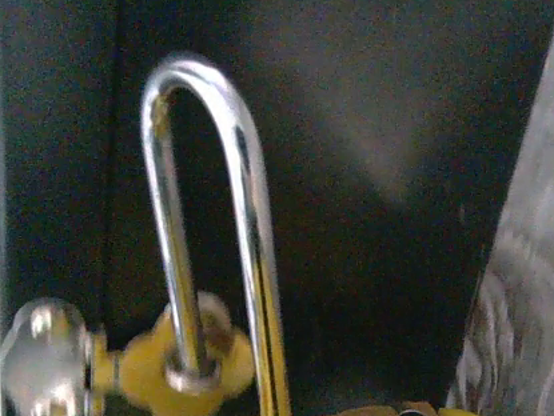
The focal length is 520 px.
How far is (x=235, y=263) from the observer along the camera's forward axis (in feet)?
0.273

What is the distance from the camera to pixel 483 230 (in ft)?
0.320

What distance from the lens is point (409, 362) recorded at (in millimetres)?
103

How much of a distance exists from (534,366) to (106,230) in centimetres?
7.4

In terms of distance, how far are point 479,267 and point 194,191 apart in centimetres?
5.9

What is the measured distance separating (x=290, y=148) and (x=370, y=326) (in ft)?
0.125

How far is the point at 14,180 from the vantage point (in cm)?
7.7

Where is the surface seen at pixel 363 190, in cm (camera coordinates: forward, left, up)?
(8.6, -1.5, 0.3)

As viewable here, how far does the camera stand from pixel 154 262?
8.4 cm

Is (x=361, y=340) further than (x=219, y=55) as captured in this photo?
Yes

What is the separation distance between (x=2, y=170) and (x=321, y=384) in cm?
6.5

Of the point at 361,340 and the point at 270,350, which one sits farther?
the point at 361,340

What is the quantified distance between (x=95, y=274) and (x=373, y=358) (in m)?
0.053

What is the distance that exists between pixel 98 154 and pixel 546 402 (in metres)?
0.081

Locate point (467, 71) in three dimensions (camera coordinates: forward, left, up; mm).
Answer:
(85, -32, 23)

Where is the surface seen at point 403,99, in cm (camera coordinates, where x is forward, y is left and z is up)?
(8.3, -2.0, 1.7)

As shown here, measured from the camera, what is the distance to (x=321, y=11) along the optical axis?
7.6 cm

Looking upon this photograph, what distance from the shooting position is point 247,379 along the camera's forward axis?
0.285ft

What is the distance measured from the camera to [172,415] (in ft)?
0.275

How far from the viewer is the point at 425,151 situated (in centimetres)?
8.7

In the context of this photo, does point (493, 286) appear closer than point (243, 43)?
No
